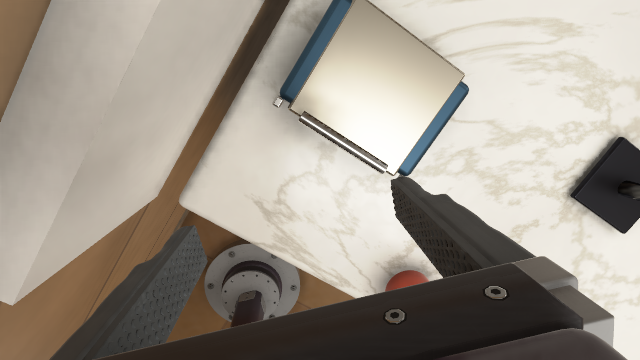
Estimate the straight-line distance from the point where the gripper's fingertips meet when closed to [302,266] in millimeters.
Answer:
248

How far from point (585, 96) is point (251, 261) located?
106.6 cm

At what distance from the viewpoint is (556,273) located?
0.261 ft

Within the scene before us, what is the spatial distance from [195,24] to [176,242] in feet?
0.445

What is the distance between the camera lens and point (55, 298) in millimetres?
380

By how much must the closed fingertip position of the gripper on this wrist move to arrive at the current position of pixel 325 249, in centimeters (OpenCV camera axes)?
(2.0, 6.5, 22.7)

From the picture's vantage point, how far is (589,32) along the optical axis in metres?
0.363

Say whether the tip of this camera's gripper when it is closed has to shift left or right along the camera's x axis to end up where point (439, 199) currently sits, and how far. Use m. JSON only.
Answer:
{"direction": "right", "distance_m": 0.064}

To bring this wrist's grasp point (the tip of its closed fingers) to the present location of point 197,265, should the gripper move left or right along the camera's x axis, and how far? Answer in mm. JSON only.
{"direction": "left", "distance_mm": 51}

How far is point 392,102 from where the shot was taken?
31.6 cm

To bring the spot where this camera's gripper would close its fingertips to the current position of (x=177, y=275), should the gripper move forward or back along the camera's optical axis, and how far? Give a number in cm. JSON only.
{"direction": "back", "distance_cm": 3.6}

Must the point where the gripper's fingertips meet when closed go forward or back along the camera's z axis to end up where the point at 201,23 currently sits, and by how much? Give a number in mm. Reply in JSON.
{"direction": "forward", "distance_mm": 27}

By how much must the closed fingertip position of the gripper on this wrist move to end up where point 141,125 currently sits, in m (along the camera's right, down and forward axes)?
(-0.105, -0.059, 0.030)

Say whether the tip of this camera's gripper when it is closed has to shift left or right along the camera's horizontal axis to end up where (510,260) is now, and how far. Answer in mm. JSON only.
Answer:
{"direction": "right", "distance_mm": 65}

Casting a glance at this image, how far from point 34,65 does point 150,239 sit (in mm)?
709

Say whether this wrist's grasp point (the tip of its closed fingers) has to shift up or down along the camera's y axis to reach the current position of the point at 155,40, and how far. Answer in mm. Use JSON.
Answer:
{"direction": "up", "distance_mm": 95}

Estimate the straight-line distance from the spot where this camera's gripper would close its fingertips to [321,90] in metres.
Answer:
0.165

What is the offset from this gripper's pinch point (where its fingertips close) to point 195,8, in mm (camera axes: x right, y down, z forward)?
(-60, -124, 6)

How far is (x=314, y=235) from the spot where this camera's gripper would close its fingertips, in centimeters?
22.5

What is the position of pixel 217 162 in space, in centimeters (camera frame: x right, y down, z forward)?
(-11.8, -2.0, 37.2)
